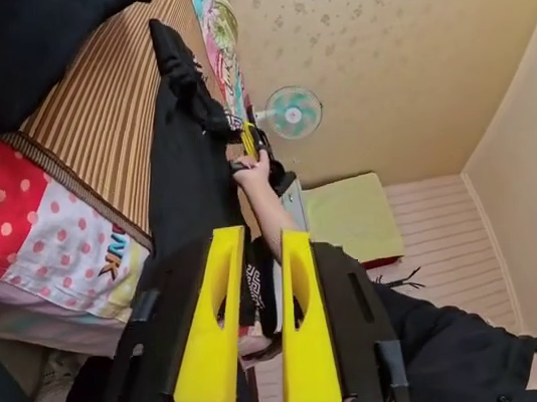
breadth of the fan (feet): 1
the fan camera depth (feet): 6
